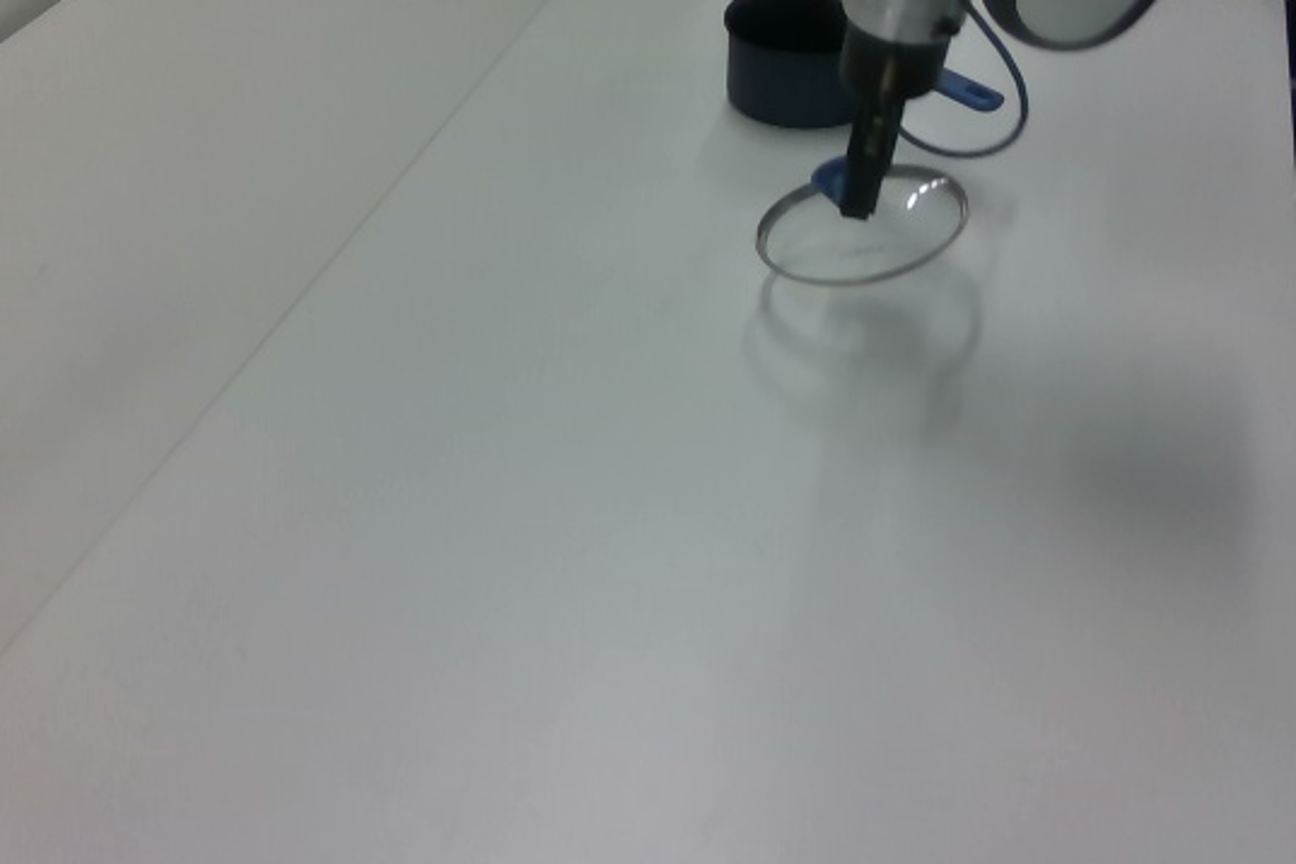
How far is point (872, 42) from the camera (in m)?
1.048
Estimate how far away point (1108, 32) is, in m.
0.906
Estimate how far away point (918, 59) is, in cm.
104.8
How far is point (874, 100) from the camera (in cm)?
107.7
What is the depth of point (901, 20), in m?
1.018
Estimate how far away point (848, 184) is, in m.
1.109
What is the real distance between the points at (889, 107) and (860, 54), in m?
0.046
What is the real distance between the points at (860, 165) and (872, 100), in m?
0.049
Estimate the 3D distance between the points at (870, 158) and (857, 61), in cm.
7.0
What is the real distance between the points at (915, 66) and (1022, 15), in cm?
15.1
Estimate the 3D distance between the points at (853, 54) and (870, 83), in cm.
2.4
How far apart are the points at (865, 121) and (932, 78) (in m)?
0.056
